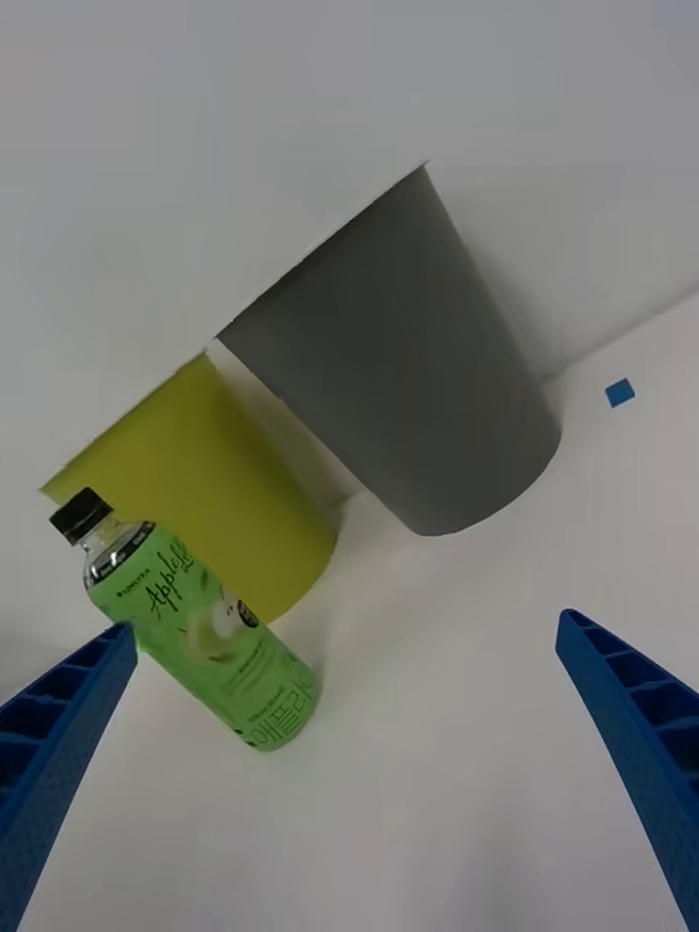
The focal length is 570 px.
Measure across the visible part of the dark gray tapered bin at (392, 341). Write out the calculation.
True span ≈ 15.9 cm
Edges: (328, 444), (495, 308)
Span in the image = sqrt((495 - 328)^2 + (444 - 308)^2) = 215 px
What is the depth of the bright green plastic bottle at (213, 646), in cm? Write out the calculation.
True span ≈ 20.6 cm
Edges: (67, 503), (299, 730)
Span in the image = sqrt((299 - 67)^2 + (730 - 503)^2) = 325 px
Depth = focal length * true span / span in the image = 570 * 20.6 / 325 = 36.1 cm
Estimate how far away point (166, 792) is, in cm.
42.2
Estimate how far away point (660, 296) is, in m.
0.51
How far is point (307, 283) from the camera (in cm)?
35.3
